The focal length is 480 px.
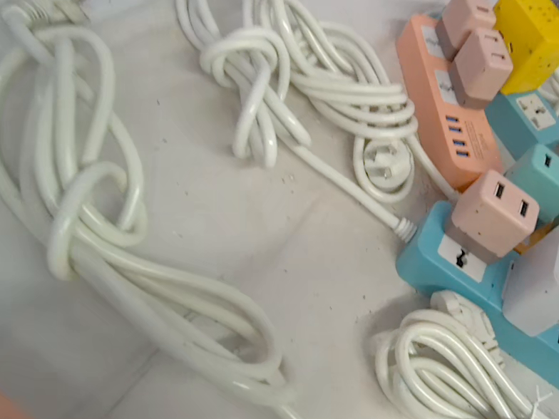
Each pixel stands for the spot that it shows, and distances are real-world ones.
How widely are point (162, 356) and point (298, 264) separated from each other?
84 millimetres

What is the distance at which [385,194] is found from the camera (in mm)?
329

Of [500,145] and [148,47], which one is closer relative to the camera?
[148,47]

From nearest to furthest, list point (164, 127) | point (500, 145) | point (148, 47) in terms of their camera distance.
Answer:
point (164, 127) → point (148, 47) → point (500, 145)

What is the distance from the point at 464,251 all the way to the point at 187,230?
166 millimetres

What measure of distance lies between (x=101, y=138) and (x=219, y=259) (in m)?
0.081

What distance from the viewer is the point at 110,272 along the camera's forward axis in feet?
0.799

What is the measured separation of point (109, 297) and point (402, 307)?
160mm

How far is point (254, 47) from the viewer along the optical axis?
1.032 feet

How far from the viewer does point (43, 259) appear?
26.9 cm

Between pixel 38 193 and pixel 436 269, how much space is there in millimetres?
211

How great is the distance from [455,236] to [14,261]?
229mm

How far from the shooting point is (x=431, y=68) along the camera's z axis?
1.233ft

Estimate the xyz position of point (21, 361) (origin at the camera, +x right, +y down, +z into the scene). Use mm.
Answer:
(-104, 61, 245)

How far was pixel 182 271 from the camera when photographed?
10.47 inches

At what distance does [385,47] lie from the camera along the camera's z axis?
0.422 meters

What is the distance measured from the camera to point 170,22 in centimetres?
36.7

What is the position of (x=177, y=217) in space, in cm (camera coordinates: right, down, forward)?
(-5.2, 0.4, 29.3)

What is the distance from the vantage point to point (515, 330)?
278mm

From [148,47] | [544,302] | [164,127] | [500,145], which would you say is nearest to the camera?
[544,302]

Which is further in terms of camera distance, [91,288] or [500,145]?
[500,145]

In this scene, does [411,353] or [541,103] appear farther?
[541,103]

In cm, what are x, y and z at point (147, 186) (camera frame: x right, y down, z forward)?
(-6.8, -1.2, 29.9)
